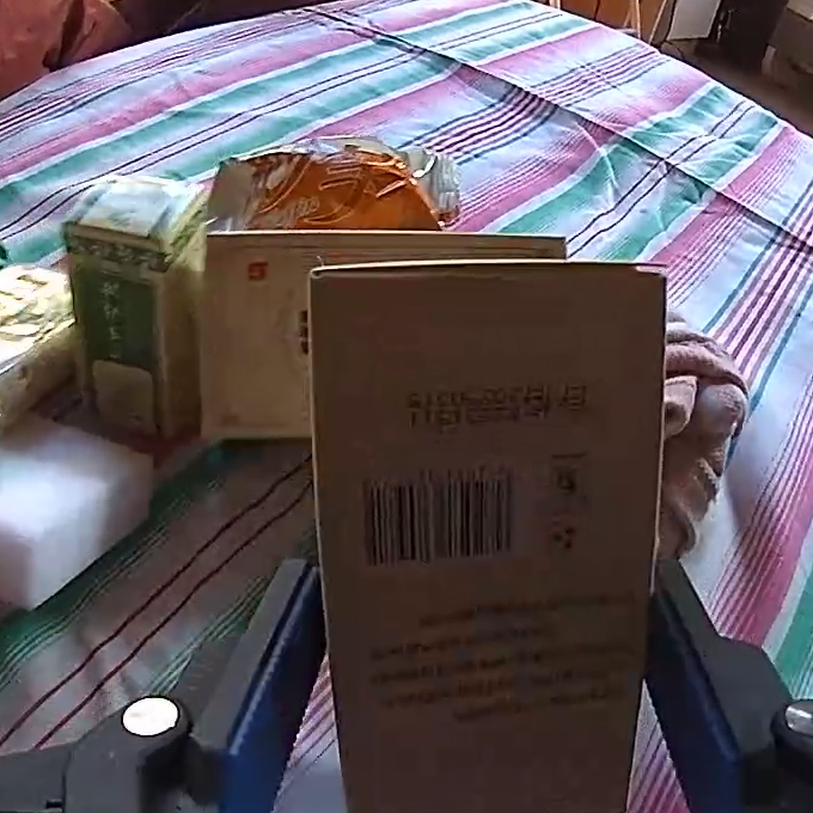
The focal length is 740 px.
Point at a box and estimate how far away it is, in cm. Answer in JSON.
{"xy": [483, 452], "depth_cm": 9.8}
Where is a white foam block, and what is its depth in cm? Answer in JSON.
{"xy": [18, 517], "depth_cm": 13.6}
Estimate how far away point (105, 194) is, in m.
0.172
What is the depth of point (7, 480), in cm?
14.4
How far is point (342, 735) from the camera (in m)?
0.101
